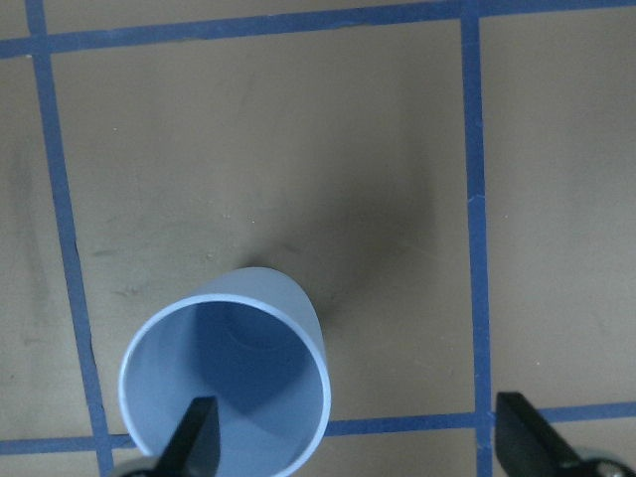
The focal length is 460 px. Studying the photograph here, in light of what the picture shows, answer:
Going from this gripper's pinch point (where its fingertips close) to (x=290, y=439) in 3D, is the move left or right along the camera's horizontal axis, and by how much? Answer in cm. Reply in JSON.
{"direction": "left", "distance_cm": 2.4}

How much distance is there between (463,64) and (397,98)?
39 millimetres

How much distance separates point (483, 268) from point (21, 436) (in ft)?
0.99

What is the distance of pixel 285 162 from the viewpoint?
0.849ft

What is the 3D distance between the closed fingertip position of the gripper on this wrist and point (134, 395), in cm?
8.4

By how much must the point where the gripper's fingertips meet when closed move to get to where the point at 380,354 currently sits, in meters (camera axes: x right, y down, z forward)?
(0.024, 0.011, 0.115)

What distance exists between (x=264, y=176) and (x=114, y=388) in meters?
0.16

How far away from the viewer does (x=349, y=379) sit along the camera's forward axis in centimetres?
27.8

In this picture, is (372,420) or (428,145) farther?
(372,420)

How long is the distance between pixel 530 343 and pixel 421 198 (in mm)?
108

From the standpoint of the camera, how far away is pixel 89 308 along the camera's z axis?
0.27 m

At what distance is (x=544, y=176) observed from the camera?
10.15 inches

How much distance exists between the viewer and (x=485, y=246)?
10.41 inches

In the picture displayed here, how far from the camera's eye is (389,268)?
0.27 metres

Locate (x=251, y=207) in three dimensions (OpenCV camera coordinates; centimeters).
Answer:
(-3.9, -1.8, 26.3)

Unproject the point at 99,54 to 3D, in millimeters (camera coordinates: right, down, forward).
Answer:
(-120, -101, 251)

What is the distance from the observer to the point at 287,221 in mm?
264

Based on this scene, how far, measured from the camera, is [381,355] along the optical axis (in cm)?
27.5

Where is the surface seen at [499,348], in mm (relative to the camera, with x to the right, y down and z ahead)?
(106, 65, 273)

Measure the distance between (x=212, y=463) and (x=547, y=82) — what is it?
244mm

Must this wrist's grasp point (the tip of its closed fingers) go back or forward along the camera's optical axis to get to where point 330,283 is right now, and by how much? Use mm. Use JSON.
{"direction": "forward", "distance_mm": 109}

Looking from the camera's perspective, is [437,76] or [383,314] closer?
[437,76]

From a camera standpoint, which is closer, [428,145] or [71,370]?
[428,145]

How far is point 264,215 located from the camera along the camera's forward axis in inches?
10.37

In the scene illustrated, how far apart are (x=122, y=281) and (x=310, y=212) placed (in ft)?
0.39
